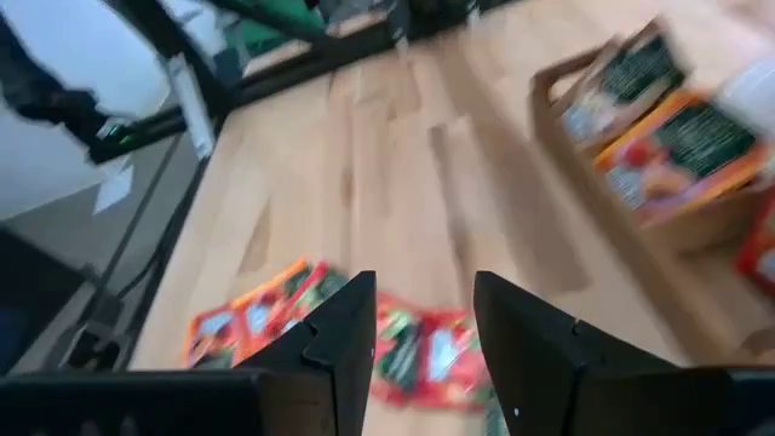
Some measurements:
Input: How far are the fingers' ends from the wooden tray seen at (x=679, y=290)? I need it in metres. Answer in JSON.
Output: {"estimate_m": 0.157}
